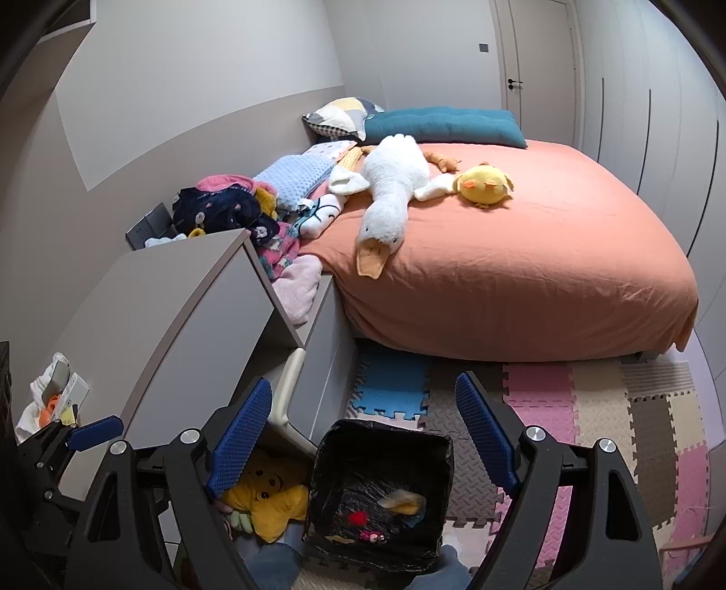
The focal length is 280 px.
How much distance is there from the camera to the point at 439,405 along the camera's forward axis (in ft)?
2.94

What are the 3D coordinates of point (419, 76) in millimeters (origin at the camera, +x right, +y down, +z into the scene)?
(534, -2203, 1970)

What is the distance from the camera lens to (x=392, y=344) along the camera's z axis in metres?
0.96

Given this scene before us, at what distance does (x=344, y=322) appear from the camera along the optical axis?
36.61 inches

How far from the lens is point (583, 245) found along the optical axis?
26.22 inches

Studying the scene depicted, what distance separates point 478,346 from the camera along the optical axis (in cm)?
88.5

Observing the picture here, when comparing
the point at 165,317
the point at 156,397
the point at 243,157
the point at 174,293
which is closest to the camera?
the point at 156,397

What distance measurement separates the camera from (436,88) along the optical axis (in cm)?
202.5

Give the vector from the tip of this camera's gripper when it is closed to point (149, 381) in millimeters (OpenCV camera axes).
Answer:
(-251, 52, 117)

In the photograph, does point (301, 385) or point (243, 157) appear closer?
point (301, 385)

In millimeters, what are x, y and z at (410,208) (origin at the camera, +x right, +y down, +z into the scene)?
(164, -339, 927)

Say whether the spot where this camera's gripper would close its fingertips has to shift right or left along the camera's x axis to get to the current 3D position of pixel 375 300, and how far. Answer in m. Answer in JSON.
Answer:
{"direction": "right", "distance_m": 0.036}

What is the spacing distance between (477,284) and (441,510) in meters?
0.60

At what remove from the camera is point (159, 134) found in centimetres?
58.0

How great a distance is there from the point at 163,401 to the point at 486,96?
3.13 meters

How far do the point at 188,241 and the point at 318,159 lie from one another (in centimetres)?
80.8

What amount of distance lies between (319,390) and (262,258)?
1.276 ft

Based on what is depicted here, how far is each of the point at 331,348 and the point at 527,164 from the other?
134.1 cm

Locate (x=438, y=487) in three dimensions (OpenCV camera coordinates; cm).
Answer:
(21.5, 52.1, 65.7)

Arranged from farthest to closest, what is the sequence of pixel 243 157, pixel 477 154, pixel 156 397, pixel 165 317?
1. pixel 477 154
2. pixel 243 157
3. pixel 165 317
4. pixel 156 397

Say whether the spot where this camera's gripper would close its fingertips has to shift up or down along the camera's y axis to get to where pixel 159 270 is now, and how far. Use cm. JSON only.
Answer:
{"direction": "up", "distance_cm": 9.9}

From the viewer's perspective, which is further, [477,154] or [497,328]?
[477,154]

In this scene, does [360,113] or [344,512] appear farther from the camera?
[360,113]

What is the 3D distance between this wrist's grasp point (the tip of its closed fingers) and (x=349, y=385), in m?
0.89

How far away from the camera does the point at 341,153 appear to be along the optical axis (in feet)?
4.41

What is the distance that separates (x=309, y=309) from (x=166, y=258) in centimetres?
39.1

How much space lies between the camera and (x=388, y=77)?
202.1 centimetres
